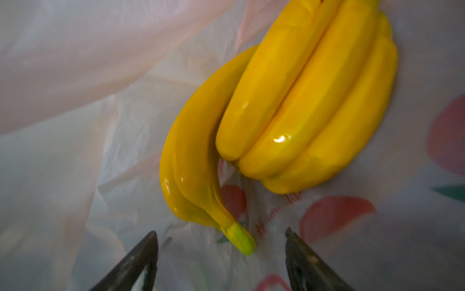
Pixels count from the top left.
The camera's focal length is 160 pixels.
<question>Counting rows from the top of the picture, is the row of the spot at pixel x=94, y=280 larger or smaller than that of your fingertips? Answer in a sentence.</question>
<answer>The row number is larger for the spot at pixel x=94, y=280.</answer>
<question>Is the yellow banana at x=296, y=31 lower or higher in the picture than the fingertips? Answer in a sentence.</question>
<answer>The yellow banana at x=296, y=31 is higher in the picture.</answer>
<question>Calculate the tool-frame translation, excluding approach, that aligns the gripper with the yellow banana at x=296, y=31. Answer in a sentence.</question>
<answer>It's 0.040 m to the right and 0.101 m up in the gripper's frame.</answer>
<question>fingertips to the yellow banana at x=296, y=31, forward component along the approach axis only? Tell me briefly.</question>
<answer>I'd say 0.048 m.</answer>
